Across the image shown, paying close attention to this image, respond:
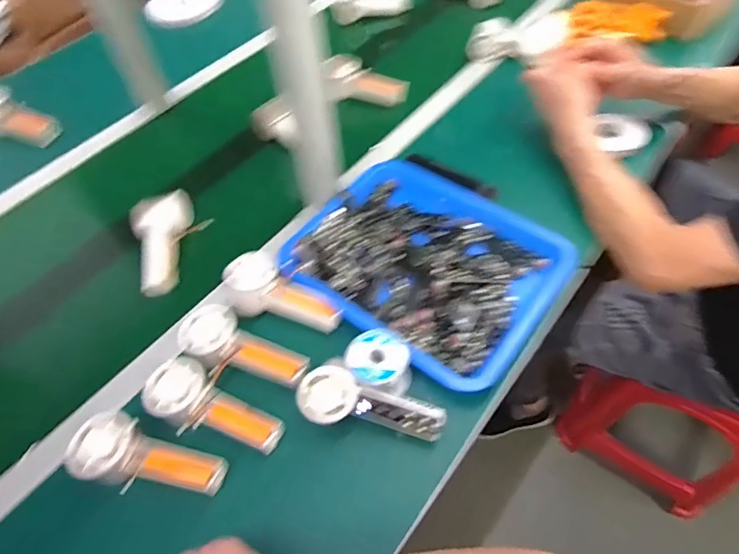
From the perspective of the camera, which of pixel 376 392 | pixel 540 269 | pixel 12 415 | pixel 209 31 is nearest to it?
pixel 376 392

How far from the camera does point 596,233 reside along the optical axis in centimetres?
65.2

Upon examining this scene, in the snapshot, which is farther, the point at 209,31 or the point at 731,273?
the point at 209,31

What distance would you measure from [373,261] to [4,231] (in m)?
0.662

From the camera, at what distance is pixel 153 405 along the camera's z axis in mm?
505

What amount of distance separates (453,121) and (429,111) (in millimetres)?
55

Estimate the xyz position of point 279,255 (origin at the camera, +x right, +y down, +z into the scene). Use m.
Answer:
(-0.124, -0.029, 0.639)

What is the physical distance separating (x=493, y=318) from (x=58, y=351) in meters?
0.640

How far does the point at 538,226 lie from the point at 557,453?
0.804 m

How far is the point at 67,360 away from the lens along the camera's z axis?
719 mm

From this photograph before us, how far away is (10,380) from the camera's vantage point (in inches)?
26.15

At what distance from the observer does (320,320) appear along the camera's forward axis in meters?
0.590

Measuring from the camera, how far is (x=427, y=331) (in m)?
0.568

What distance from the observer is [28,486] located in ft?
1.711

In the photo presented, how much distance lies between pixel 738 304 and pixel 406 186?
1.711 feet

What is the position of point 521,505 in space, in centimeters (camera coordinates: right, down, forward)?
(39.2, 59.0, 120.4)

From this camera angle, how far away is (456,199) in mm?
714

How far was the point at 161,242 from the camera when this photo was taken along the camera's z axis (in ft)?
2.175

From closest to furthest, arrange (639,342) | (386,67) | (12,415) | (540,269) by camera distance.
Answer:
(540,269)
(12,415)
(639,342)
(386,67)

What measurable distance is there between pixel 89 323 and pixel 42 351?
7.1 centimetres

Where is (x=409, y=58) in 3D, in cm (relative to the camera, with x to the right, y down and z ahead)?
(8.5, -46.1, 98.7)

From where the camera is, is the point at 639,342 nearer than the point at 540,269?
No
